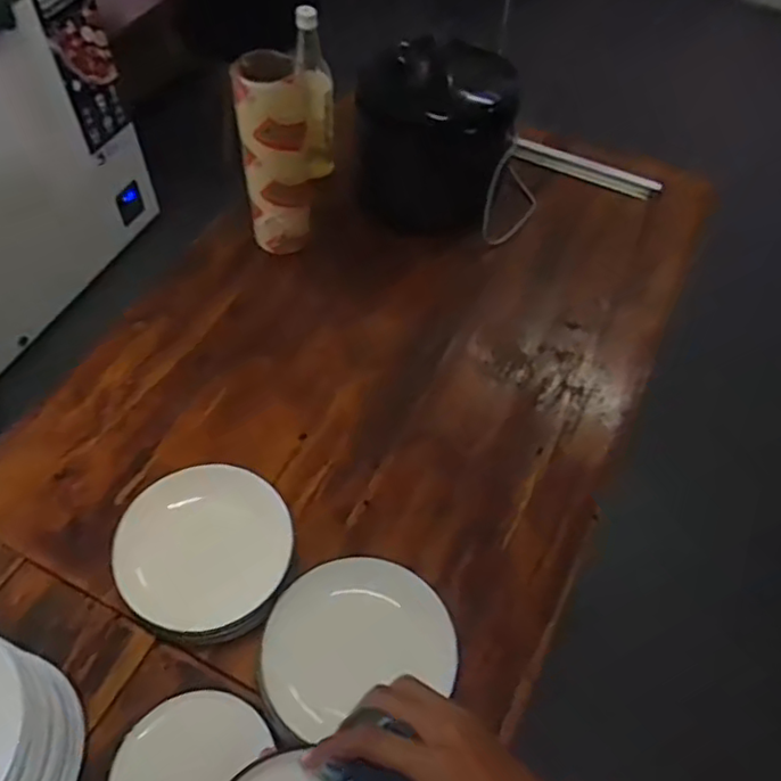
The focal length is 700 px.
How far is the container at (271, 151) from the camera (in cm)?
104.8
